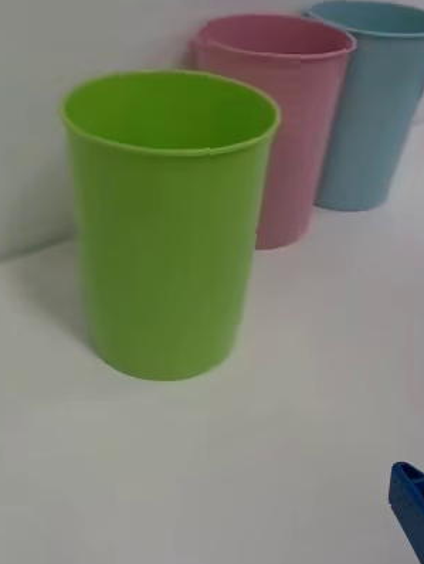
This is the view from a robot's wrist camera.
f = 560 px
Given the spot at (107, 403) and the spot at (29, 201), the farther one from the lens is the spot at (29, 201).
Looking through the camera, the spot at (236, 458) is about 43.1 centimeters away.
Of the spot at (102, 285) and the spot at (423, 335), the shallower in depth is the spot at (102, 285).
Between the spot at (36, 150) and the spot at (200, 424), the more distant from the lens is the spot at (36, 150).
